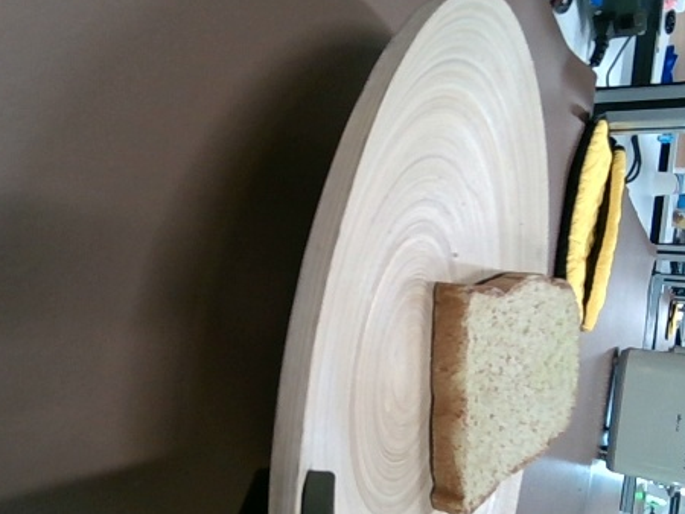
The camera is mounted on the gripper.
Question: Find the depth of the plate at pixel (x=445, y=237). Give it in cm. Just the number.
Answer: 27.8

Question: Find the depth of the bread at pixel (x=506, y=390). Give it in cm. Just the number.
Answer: 30.8

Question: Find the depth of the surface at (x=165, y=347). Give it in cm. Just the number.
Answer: 16.5

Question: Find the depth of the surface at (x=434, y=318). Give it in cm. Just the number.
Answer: 28.0

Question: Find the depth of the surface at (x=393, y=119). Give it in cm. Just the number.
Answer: 20.5

